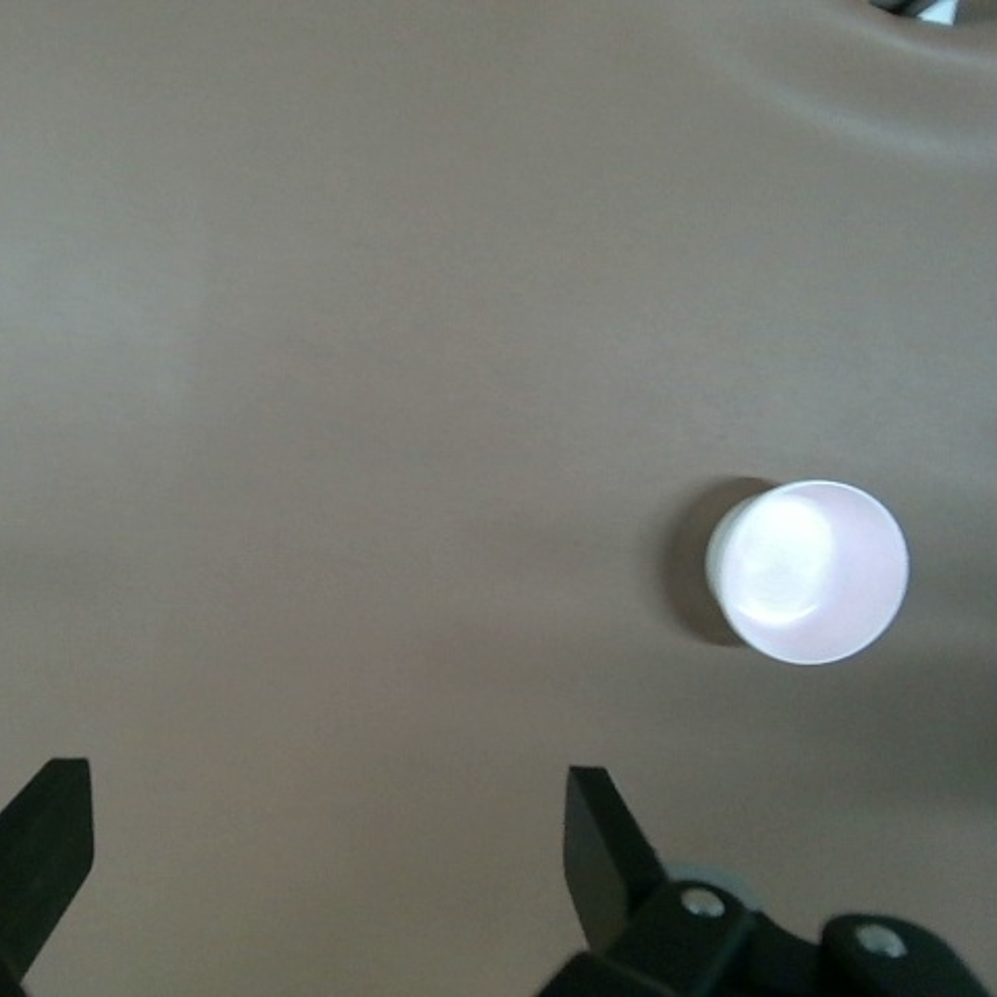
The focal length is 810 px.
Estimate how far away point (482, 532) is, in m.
0.554
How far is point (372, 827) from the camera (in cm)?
57.5
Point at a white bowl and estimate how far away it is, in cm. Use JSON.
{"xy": [804, 559], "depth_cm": 54.6}
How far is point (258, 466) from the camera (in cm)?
54.6
